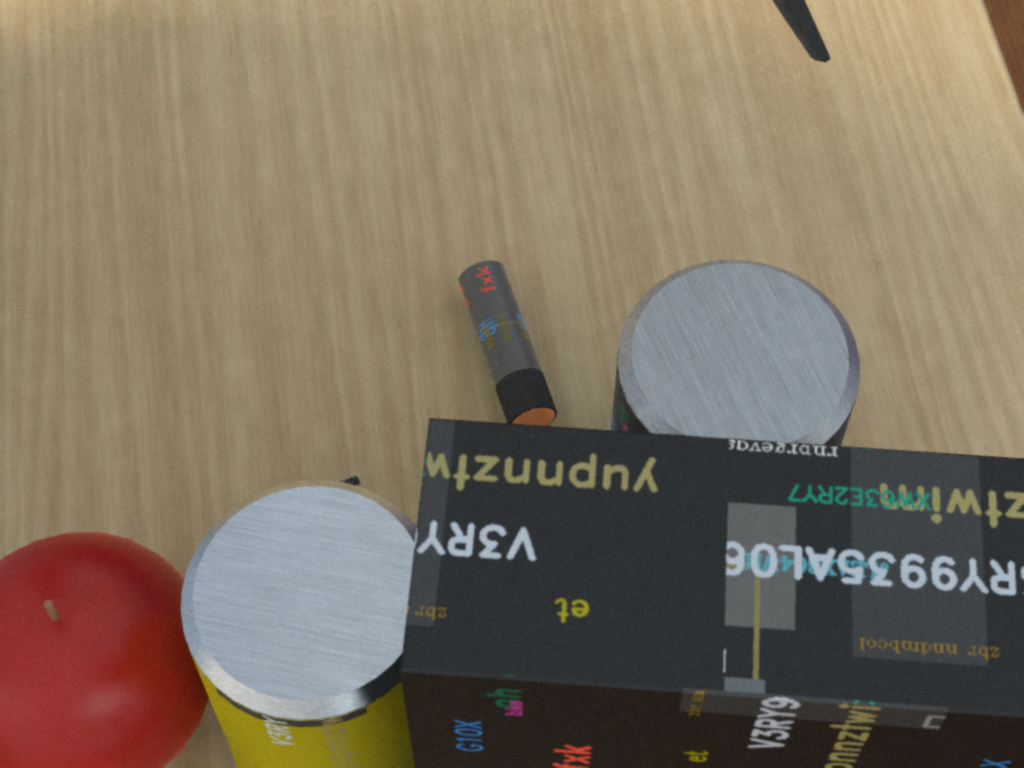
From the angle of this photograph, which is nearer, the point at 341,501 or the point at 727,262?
the point at 341,501

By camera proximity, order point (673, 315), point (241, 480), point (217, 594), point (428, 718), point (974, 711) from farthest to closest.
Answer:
point (241, 480) > point (673, 315) > point (217, 594) > point (428, 718) > point (974, 711)

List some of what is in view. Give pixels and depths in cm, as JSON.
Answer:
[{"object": "can", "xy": [305, 626], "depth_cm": 53.6}]

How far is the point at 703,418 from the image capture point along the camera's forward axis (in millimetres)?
568

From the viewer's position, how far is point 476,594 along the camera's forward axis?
1.411ft

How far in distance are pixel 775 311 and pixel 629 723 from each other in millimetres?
186

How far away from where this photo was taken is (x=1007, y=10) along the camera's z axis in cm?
190.4

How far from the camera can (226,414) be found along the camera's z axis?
69.5cm

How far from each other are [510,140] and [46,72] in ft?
0.627

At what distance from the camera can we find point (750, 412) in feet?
1.868

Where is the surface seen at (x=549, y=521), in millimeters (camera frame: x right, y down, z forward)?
(9, 32, 439)

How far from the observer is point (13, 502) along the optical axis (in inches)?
26.69

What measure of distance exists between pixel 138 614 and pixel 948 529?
10.20 inches

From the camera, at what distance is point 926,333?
2.332ft

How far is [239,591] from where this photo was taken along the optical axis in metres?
0.542

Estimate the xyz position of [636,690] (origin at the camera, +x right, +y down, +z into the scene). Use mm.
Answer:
(27, 68, 420)

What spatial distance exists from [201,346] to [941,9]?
33.4 cm

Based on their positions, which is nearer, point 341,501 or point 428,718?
point 428,718
